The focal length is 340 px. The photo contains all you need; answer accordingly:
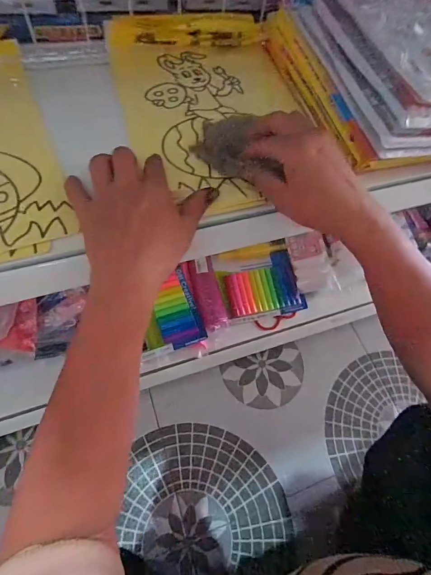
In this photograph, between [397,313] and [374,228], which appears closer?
[374,228]

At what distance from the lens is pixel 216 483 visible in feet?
2.087

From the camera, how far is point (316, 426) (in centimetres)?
70.4

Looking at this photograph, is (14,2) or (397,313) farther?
(14,2)

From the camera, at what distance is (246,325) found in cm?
65.0

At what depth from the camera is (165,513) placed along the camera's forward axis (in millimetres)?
609

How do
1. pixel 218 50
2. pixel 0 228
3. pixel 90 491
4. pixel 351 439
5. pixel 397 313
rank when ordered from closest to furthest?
pixel 90 491 < pixel 0 228 < pixel 397 313 < pixel 218 50 < pixel 351 439

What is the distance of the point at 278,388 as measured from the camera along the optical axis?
2.383 feet

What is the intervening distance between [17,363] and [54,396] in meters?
0.368

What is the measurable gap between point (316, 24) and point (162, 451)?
0.714m

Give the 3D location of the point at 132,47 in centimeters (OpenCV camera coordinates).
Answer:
(-10.3, -29.7, 41.7)

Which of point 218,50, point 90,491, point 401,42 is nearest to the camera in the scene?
point 90,491

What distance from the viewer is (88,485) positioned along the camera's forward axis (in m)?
0.259

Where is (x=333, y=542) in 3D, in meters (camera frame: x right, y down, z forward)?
(0.212, 0.459, 0.606)

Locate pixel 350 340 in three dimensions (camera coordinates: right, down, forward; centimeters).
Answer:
(31.4, 12.3, 78.4)

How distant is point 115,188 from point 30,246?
0.286 feet

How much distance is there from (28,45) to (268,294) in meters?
0.517

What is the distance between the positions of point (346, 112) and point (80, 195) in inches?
11.00

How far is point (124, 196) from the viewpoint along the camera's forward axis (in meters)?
0.275

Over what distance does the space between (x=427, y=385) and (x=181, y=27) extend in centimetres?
50.4

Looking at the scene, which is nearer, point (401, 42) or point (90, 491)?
point (90, 491)

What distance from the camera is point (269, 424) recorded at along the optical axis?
69.2 centimetres

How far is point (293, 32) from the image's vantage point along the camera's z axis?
41.4 cm
